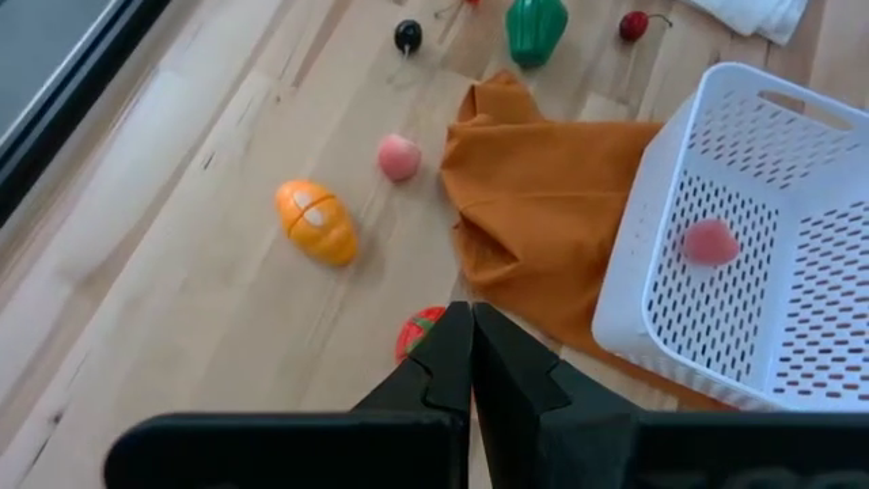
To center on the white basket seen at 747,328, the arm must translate right.
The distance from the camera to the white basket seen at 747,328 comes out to 313 millimetres.
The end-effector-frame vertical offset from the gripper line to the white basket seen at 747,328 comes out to 105 millimetres down.
